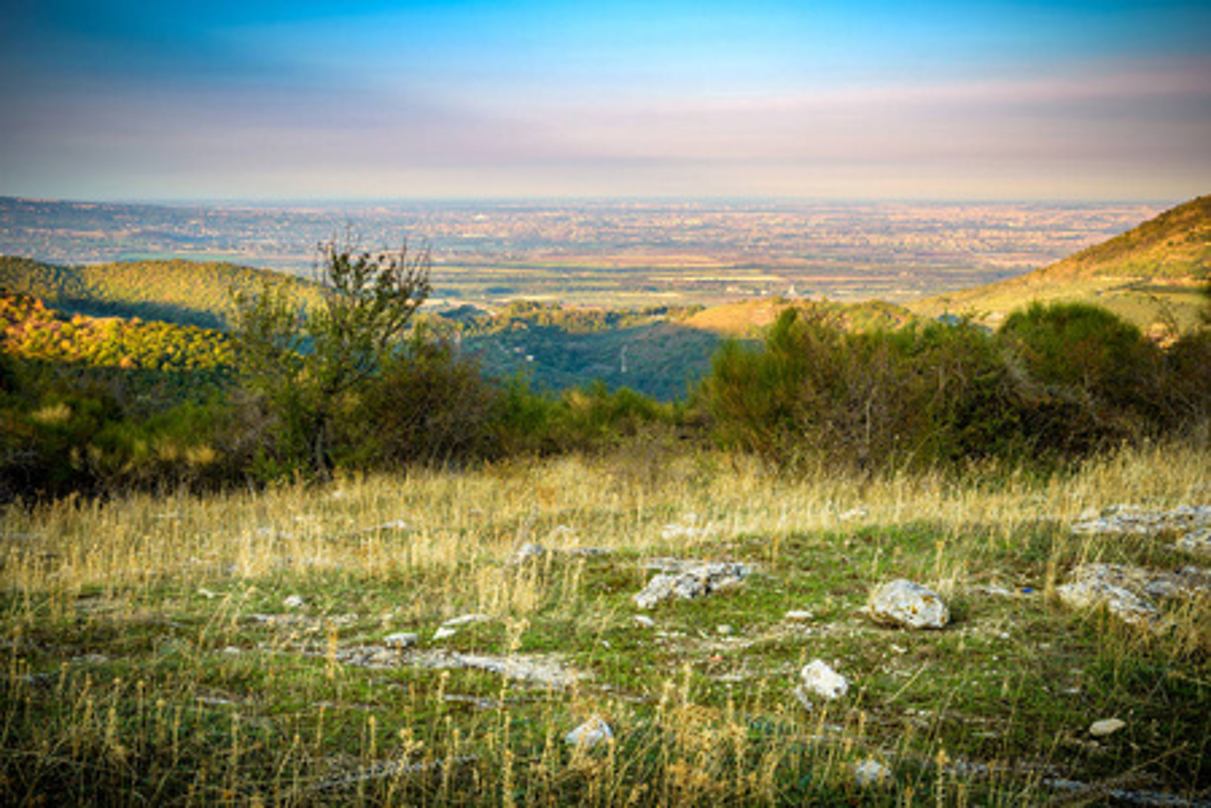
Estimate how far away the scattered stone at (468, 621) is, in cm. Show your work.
Edge pixels: (442, 624), (488, 615)
Real size ≈ 33.6 cm
Apparent size = √((488 - 442)² + (624 - 615)²) = 47 px
Focal length ≈ 670 px
Distance = focal length × real size / apparent size = 670 × 33.6 / 47 = 479.0 cm
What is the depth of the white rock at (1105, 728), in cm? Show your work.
Edge pixels: (1088, 730), (1126, 724)
Real size ≈ 18.3 cm
Apparent size = √((1126 - 1088)² + (730 - 724)²) = 38 px
Distance = focal length × real size / apparent size = 670 × 18.3 / 38 = 322.7 cm
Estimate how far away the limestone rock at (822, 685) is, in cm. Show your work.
Edge pixels: (796, 687), (849, 687)
Real size ≈ 29.6 cm
Apparent size = 849 - 796 = 53 px
Distance = focal length × real size / apparent size = 670 × 29.6 / 53 = 374.2 cm
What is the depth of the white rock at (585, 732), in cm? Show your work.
Edge pixels: (567, 745), (608, 723)
Real size ≈ 21.5 cm
Apparent size = √((608 - 567)² + (745 - 723)²) = 47 px
Distance = focal length × real size / apparent size = 670 × 21.5 / 47 = 306.5 cm
